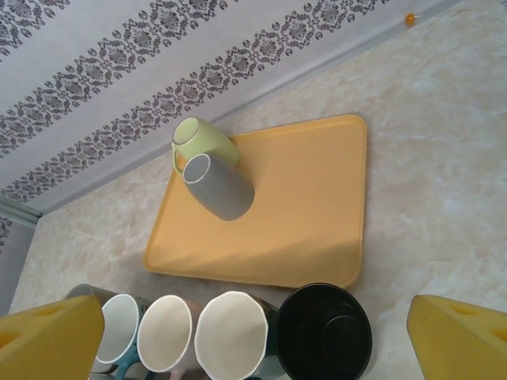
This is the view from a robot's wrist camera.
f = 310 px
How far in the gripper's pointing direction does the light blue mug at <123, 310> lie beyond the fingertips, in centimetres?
24.9 centimetres
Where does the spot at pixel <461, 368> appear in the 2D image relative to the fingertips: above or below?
below
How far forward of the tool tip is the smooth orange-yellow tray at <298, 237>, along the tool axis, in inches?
11.7 inches
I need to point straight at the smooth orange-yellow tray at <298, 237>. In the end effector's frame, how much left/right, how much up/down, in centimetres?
6.3 centimetres right; 17.2 centimetres down
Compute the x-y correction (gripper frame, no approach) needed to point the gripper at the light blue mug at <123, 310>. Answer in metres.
0.180 metres left; 0.262 metres down
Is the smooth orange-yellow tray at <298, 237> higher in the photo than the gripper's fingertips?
yes
